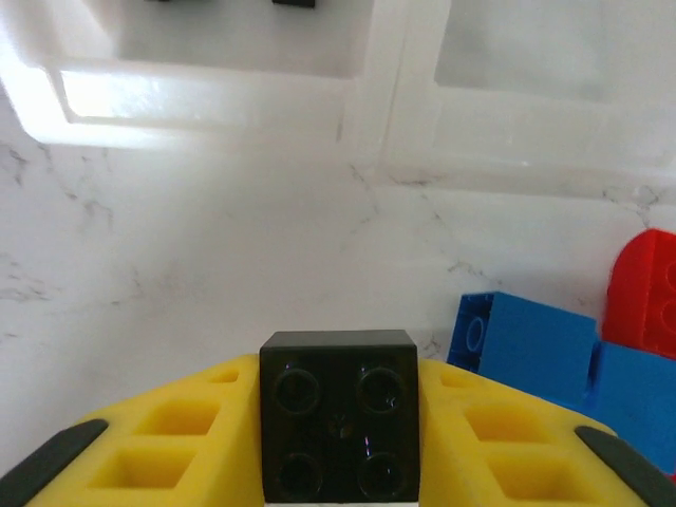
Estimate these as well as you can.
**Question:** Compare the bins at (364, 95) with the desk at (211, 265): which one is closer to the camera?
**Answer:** The bins

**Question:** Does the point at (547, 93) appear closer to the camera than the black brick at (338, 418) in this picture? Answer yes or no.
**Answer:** No

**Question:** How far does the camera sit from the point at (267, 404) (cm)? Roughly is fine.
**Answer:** 8 cm

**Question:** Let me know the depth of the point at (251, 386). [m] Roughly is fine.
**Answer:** 0.08 m

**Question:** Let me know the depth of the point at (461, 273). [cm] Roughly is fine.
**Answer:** 17 cm

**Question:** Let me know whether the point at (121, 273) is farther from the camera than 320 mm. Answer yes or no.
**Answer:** No

